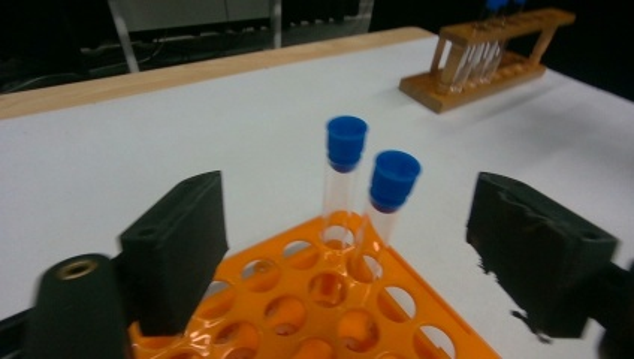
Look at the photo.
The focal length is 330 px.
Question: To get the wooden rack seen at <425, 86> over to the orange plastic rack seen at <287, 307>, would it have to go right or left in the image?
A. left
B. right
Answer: A

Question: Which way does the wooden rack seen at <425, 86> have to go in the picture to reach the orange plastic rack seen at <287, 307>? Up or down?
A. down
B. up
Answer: A

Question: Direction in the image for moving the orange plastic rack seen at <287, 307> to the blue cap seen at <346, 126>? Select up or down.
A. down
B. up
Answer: B

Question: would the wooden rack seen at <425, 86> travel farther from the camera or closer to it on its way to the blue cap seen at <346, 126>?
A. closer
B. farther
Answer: A

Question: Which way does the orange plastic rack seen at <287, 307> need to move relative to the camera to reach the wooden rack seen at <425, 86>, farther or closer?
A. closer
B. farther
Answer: B

